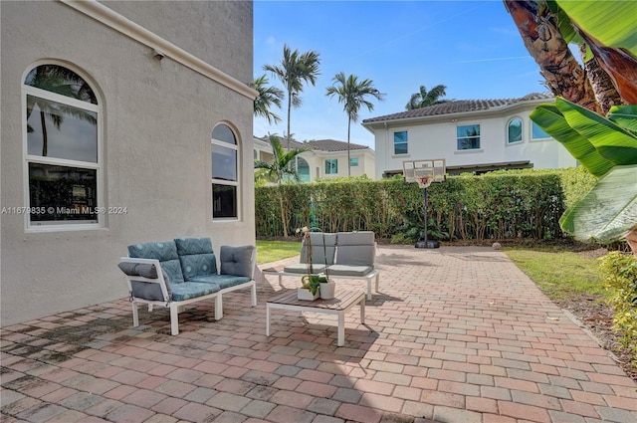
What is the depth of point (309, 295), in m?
4.199
